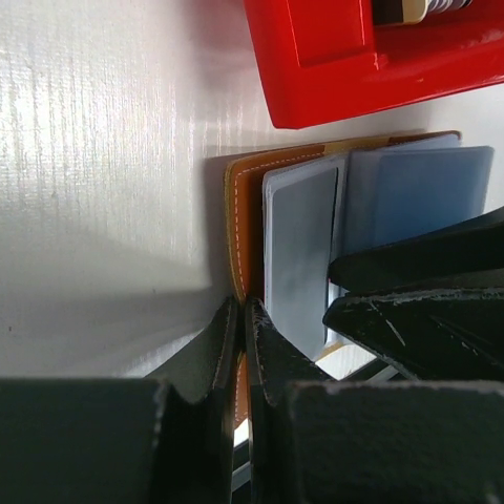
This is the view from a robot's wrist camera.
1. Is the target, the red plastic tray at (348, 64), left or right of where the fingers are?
right
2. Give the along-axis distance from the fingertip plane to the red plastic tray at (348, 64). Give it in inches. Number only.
0.4
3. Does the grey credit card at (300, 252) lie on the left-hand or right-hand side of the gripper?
right
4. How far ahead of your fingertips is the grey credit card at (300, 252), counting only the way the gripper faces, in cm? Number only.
1.8
